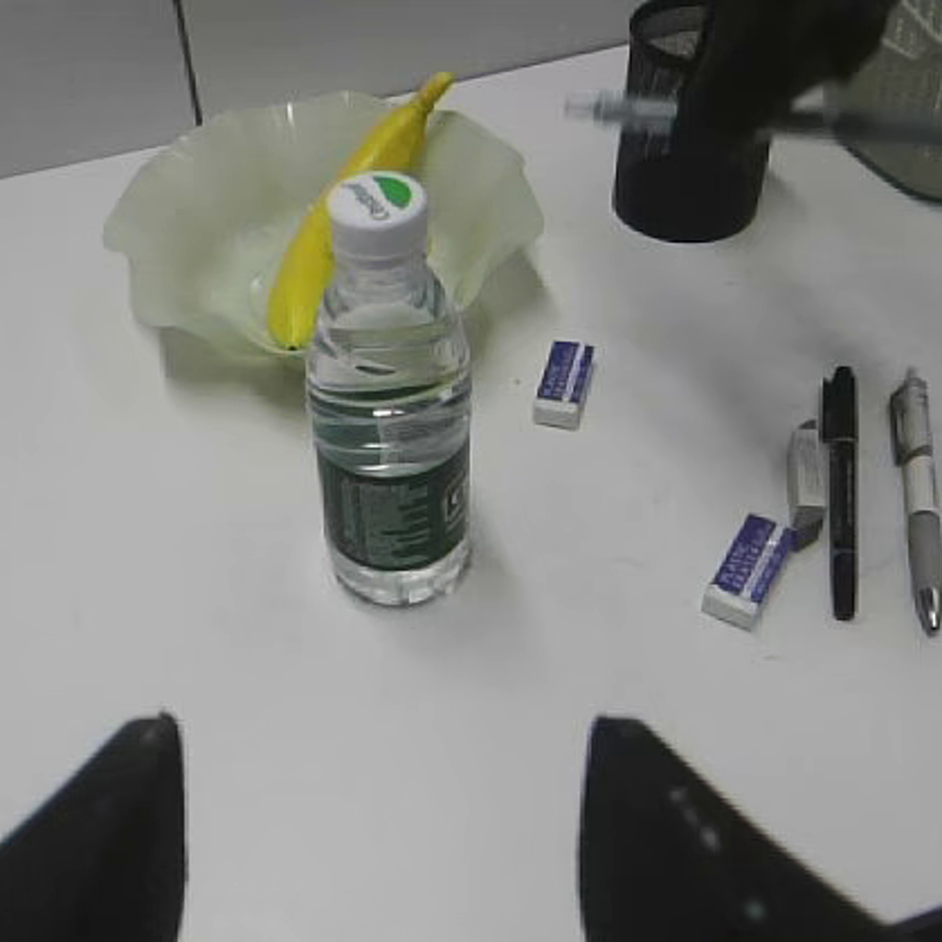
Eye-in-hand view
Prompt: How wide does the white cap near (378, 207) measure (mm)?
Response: 28 millimeters

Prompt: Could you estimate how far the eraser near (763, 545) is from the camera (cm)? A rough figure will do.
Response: Estimated at 44 centimeters.

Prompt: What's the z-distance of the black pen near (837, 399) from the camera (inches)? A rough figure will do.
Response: Depth: 19 inches.

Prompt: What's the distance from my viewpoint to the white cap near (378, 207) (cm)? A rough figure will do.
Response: Maybe 33 centimeters.

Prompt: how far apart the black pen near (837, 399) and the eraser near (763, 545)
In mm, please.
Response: About 97 millimeters, straight-line.

